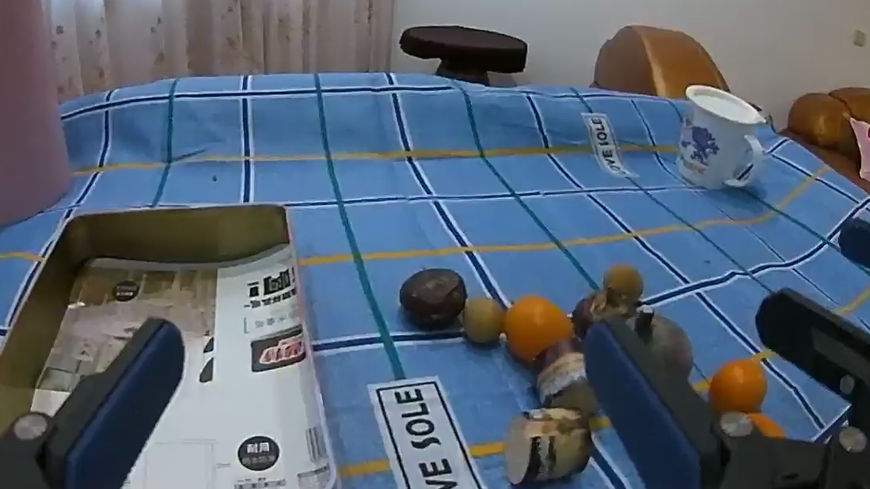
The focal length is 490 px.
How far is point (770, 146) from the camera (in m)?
0.472
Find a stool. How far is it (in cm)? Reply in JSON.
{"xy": [468, 55], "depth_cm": 206.7}
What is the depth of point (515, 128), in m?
0.501
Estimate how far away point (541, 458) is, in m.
0.166
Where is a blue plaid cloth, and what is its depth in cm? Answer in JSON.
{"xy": [397, 176], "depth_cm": 44.0}
